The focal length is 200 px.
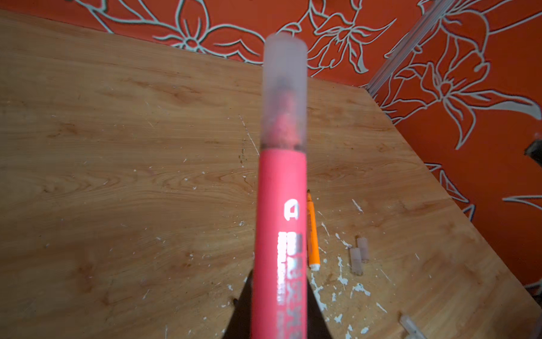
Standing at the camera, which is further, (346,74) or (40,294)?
(346,74)

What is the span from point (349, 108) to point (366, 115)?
64mm

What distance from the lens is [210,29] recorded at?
478 mm

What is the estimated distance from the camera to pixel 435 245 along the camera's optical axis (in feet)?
1.395

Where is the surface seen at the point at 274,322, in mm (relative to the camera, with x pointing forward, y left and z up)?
(51, -1, -35)

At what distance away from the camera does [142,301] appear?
0.672 feet

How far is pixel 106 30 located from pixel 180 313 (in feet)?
1.700

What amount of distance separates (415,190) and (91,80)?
27.85 inches

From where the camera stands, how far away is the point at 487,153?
0.560 meters

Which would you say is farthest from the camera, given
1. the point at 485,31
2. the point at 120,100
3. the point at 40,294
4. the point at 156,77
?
the point at 485,31

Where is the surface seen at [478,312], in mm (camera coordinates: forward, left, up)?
(367, -372, -240)

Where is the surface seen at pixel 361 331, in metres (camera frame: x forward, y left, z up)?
(0.271, -0.119, -0.199)

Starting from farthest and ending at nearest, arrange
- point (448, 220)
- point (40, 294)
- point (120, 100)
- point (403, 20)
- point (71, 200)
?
point (403, 20) > point (448, 220) > point (120, 100) > point (71, 200) > point (40, 294)

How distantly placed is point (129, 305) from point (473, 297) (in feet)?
1.836

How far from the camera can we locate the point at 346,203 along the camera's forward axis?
0.393m

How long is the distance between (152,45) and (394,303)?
0.633 meters

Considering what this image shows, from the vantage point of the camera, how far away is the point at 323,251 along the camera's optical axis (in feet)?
1.038

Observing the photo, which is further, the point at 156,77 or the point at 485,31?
the point at 485,31

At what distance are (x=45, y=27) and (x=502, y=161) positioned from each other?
104.9cm

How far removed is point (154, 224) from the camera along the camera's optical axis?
0.806 feet

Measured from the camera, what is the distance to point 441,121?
25.37 inches

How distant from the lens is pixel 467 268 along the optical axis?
42.4cm
